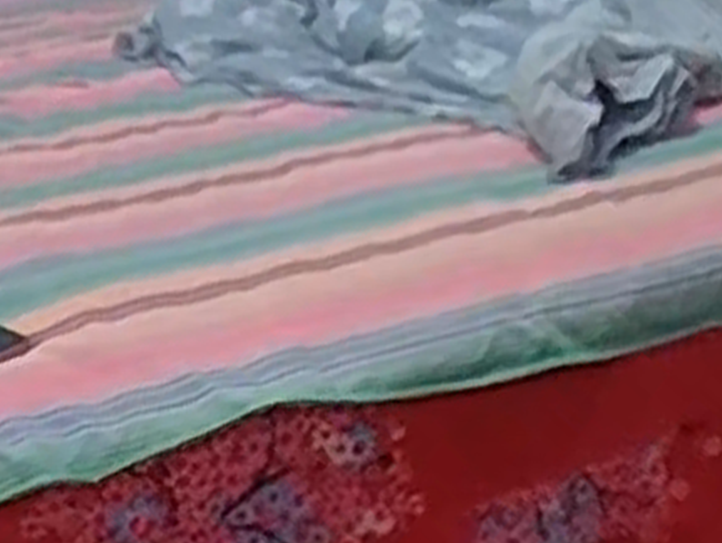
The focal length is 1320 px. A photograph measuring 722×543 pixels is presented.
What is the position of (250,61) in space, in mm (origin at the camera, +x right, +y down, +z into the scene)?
(-148, -280, 1775)

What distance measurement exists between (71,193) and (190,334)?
0.398m

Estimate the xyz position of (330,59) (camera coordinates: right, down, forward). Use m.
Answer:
(-0.041, -0.281, 1.768)

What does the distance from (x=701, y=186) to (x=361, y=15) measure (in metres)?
0.614

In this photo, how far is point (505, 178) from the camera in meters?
1.377

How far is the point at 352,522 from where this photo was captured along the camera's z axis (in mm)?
1061

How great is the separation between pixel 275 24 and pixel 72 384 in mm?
948

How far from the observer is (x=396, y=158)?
1.438 m

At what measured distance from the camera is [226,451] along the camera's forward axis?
0.979 m

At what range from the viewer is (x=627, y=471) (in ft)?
4.012

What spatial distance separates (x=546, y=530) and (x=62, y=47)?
1.106 metres

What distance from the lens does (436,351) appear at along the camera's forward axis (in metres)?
1.086

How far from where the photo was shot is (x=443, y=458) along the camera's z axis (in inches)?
42.95

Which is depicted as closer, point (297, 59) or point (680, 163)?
point (680, 163)

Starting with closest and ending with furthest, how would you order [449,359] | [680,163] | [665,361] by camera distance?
[449,359] < [665,361] < [680,163]

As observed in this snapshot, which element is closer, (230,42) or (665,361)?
(665,361)

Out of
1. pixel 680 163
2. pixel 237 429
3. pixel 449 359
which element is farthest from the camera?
pixel 680 163

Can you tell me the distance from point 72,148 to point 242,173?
8.77 inches

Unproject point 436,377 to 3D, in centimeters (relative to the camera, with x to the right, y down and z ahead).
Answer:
(6.2, 8.7, 107.9)

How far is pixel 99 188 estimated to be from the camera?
1406 mm

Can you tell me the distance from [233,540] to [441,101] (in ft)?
2.391

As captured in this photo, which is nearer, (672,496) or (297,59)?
(672,496)

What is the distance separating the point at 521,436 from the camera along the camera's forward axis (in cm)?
111.8
